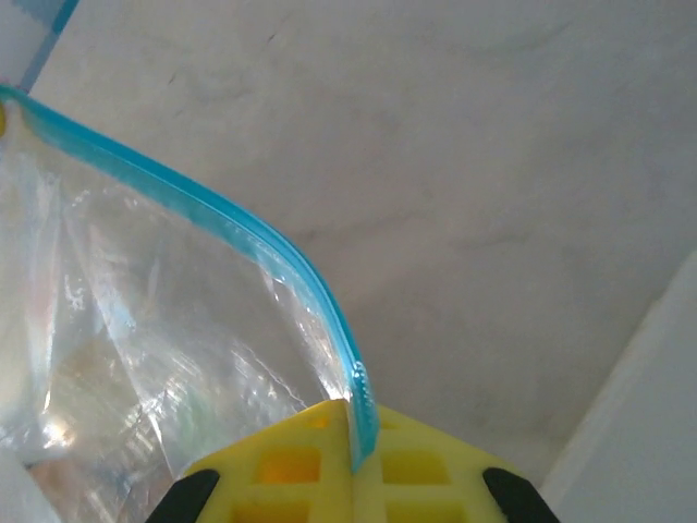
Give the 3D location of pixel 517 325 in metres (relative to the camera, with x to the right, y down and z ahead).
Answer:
(0.102, 0.036, 0.250)

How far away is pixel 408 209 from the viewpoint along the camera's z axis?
11.47 inches

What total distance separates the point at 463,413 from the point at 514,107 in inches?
7.70

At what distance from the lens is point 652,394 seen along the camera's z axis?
0.215 metres

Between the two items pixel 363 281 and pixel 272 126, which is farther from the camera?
pixel 272 126

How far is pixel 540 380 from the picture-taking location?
0.240 meters

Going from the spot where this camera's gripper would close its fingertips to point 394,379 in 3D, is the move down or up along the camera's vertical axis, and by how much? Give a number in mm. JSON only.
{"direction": "down", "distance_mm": 39}

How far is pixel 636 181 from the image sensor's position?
23.9 centimetres

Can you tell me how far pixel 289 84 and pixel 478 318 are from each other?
0.242m

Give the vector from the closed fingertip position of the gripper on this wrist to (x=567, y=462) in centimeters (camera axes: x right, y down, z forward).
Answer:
(11.7, 7.1, 13.2)

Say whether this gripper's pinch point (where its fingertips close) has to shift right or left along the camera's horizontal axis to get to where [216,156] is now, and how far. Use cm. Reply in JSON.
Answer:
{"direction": "left", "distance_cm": 11.3}

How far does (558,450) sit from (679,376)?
2.78 inches

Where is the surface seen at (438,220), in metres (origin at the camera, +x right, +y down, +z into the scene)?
(0.062, -0.028, 0.282)

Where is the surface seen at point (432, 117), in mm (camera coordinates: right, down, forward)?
(62, -102, 297)

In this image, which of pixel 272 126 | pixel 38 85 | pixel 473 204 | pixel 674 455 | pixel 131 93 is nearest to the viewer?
pixel 674 455

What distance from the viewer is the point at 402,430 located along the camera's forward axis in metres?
0.075

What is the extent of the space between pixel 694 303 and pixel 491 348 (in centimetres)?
10.3

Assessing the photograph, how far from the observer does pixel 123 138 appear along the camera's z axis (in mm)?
428

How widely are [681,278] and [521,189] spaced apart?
0.096m

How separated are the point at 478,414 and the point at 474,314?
0.192 feet

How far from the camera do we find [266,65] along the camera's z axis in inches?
14.54

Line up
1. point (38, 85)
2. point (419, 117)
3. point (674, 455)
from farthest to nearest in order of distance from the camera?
1. point (38, 85)
2. point (419, 117)
3. point (674, 455)

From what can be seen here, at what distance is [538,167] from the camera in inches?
10.33

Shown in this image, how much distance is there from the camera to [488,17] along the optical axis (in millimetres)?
295

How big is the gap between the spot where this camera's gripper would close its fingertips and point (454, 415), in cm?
18.3

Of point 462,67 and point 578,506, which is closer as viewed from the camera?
point 578,506
